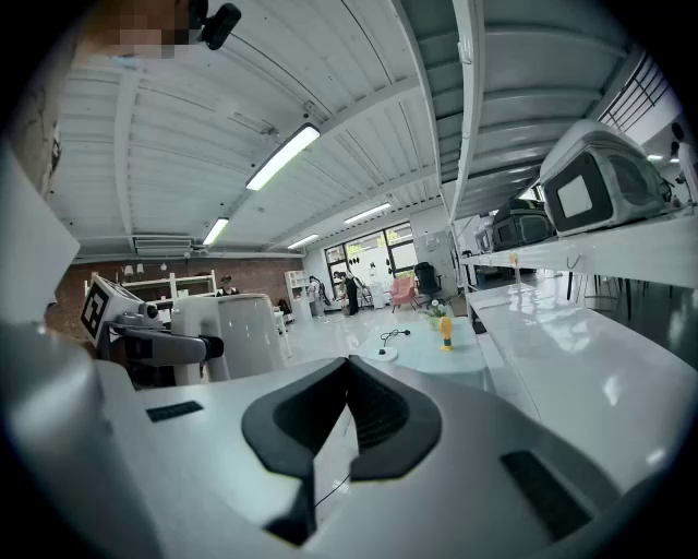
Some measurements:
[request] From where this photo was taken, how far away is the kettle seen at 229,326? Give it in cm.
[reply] 19 centimeters
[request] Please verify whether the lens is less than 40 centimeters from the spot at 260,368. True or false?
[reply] True
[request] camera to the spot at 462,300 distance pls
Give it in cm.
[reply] 318 centimeters
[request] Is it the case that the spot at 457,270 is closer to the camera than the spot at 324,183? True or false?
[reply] False
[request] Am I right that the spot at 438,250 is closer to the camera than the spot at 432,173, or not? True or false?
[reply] False
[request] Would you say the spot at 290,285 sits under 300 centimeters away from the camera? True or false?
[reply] False
